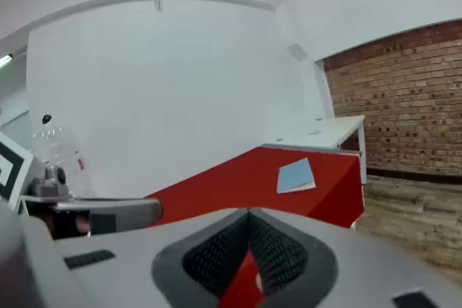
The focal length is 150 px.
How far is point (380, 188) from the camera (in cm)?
124.4
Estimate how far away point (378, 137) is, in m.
1.354
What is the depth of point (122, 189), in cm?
74.8
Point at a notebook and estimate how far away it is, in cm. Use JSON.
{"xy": [296, 176], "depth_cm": 61.7}
